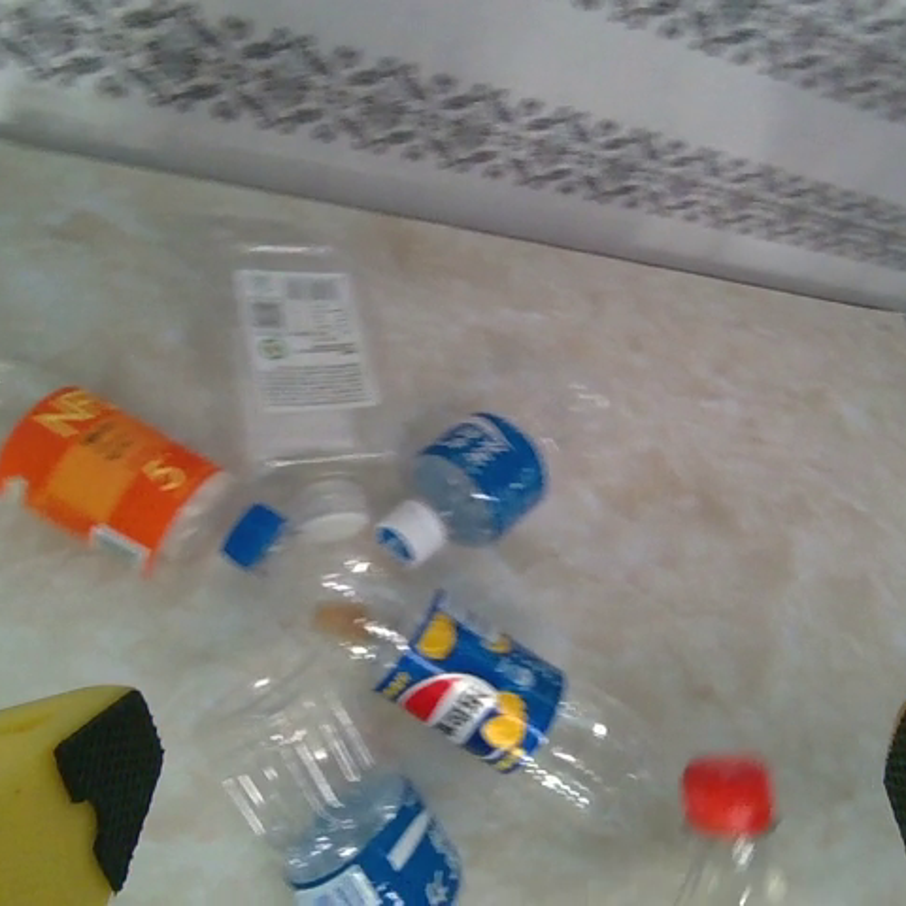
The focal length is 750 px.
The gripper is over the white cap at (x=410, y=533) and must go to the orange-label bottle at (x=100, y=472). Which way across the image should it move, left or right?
Left

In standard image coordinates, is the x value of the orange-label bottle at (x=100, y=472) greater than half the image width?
No

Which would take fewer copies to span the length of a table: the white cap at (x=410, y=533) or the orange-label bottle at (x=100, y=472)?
The orange-label bottle

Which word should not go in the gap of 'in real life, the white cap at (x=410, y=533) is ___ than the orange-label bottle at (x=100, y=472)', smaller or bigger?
Bigger

